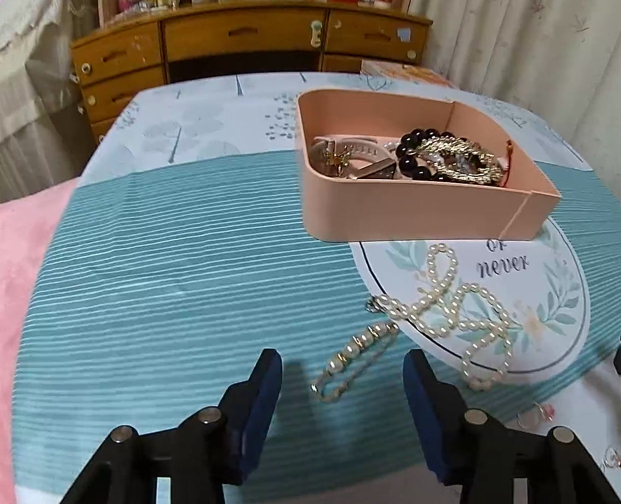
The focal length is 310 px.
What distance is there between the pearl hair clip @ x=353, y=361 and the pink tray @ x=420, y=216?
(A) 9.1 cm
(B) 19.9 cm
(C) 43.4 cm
A
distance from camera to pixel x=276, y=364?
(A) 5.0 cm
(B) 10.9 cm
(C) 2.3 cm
B
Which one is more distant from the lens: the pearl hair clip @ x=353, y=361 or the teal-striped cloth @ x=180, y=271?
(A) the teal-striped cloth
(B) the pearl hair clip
A
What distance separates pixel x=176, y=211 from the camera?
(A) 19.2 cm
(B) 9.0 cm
A
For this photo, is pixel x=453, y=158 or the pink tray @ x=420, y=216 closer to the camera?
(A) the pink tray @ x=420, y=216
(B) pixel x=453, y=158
A
